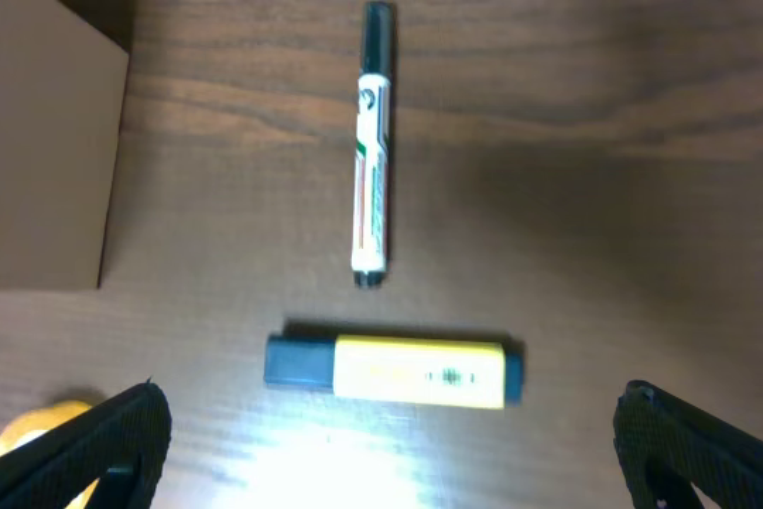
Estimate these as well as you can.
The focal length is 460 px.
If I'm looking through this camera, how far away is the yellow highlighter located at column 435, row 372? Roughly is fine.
I'd say 20 centimetres.
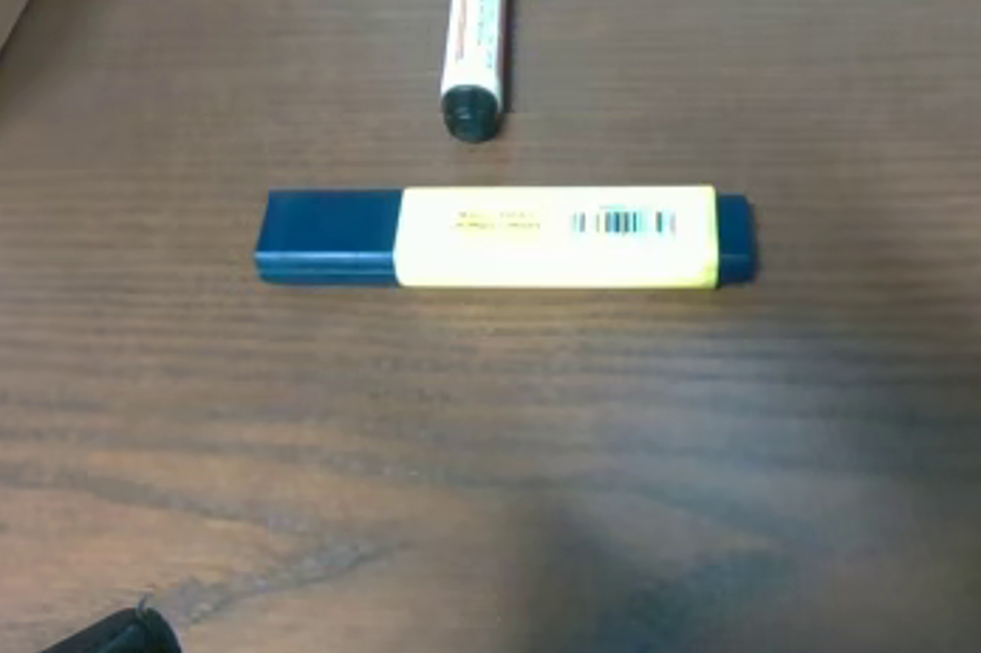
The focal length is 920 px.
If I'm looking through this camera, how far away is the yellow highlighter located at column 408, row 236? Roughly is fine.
I'd say 21 centimetres.
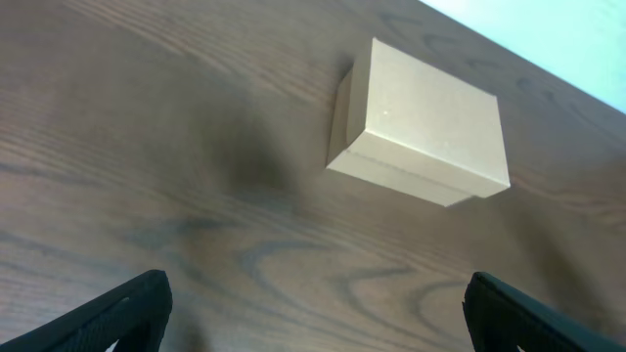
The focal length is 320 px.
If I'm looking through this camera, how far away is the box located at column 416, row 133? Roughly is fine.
I'd say 33 centimetres.
